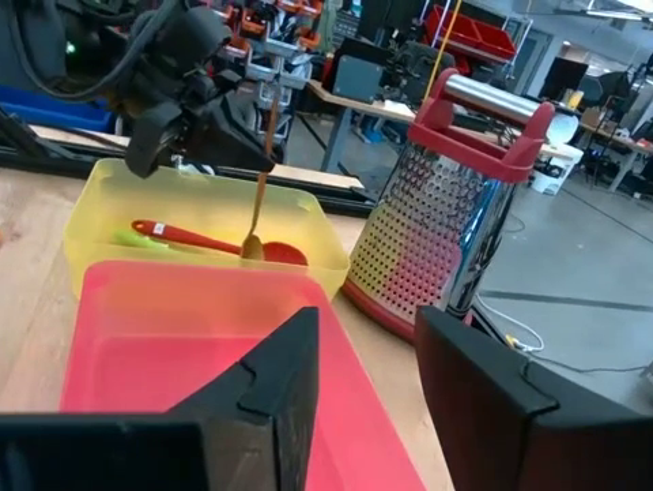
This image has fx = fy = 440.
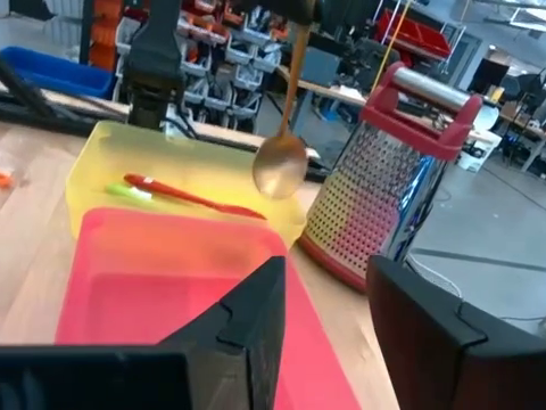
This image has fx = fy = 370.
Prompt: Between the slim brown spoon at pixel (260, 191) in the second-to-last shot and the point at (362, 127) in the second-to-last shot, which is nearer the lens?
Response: slim brown spoon at pixel (260, 191) in the second-to-last shot

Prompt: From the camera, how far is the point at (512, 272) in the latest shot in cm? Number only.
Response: 268.0

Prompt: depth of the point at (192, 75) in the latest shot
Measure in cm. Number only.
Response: 213.9

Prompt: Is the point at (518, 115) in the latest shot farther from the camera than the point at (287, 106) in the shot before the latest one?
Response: yes

